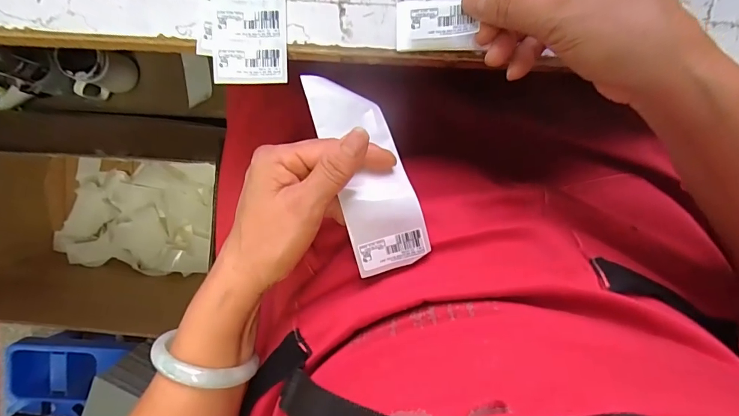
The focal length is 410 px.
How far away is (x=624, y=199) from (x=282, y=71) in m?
0.280

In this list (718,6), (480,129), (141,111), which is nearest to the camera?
(718,6)

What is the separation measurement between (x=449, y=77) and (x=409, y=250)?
0.720 feet

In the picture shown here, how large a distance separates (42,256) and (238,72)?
0.934 meters

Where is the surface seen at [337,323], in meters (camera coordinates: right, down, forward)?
(-0.020, 0.073, 0.259)

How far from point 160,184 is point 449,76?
0.810 meters

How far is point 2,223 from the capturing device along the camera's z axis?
2.862ft

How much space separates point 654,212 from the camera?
310 mm

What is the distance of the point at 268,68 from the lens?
285 millimetres

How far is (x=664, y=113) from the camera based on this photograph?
21.6 cm

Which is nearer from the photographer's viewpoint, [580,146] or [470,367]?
[470,367]

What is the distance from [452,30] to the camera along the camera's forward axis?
264 millimetres

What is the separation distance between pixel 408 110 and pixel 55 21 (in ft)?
0.963

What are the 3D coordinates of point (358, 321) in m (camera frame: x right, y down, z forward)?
(-0.006, 0.069, 0.249)

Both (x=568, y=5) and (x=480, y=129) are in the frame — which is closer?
(x=568, y=5)

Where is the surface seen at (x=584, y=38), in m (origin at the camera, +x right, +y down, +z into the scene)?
(0.111, -0.087, 0.210)

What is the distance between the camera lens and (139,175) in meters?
0.988

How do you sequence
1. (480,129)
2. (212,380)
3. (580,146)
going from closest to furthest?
1. (212,380)
2. (580,146)
3. (480,129)

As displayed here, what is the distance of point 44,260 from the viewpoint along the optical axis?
920 millimetres

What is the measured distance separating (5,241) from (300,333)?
3.095 feet

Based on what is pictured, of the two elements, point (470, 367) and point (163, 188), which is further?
point (163, 188)

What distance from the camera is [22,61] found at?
2.135ft

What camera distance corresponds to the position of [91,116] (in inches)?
37.59
